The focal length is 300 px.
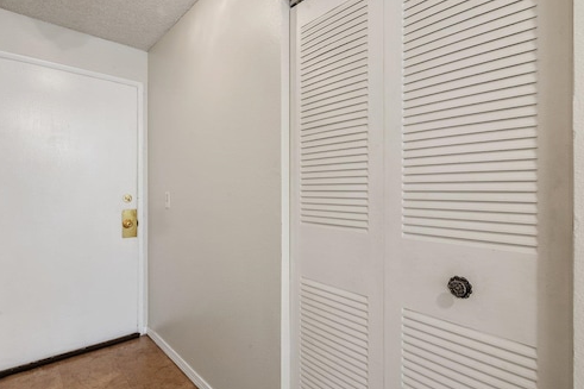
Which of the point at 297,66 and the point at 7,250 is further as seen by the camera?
the point at 7,250

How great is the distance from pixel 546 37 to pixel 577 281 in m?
0.54

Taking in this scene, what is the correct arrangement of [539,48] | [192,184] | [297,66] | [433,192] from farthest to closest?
[192,184], [297,66], [433,192], [539,48]

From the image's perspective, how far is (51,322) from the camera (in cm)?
215

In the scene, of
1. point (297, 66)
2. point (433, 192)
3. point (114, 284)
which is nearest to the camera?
point (433, 192)

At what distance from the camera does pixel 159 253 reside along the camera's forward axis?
2.37 meters

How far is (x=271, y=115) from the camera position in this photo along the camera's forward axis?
53.7 inches

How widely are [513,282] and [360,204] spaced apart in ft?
1.60

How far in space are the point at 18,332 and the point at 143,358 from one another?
2.69 feet

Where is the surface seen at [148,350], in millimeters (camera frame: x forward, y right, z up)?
(2311, -1094, -1181)

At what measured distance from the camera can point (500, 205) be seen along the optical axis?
781mm

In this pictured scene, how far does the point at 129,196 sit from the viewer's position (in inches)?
97.0

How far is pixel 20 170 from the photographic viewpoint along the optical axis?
6.66 feet

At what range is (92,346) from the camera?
2.30 meters

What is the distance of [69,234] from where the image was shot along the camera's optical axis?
7.25ft

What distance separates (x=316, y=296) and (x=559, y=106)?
0.98 metres

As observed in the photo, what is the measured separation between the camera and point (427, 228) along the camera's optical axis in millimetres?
919

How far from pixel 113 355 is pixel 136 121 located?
180cm

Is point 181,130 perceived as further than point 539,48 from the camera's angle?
Yes

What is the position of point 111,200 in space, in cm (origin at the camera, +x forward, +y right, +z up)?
(238, -142, -4)

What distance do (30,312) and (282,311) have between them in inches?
75.2

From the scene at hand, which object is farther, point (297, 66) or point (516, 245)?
point (297, 66)

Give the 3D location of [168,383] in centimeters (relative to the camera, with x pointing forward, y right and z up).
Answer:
(192, -78, -119)
